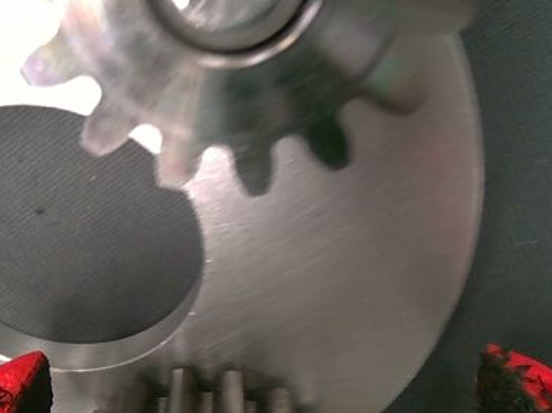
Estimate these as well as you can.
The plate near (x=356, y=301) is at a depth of 95 millimeters.
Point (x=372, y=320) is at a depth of 97 millimeters.
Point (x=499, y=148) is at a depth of 90 millimeters.
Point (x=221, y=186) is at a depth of 83 millimeters.
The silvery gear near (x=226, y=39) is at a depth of 53 millimeters.
